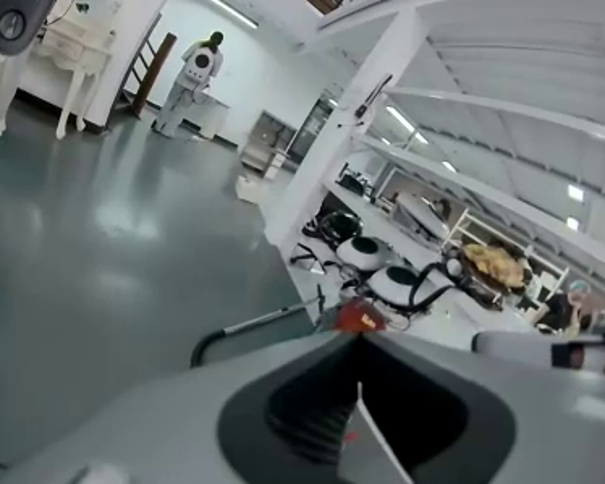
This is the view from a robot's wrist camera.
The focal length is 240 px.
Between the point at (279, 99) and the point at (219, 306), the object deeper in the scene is the point at (279, 99).
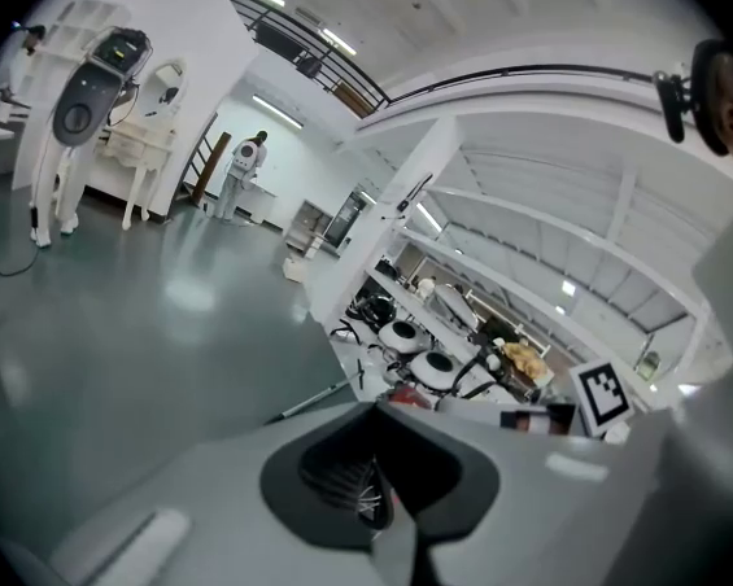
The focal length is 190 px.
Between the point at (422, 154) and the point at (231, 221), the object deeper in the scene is the point at (231, 221).
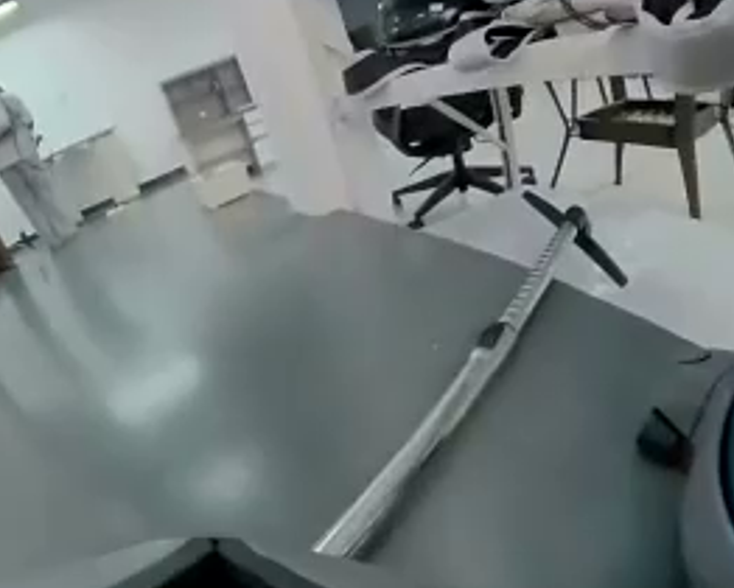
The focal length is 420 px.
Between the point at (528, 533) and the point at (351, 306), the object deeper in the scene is the point at (351, 306).
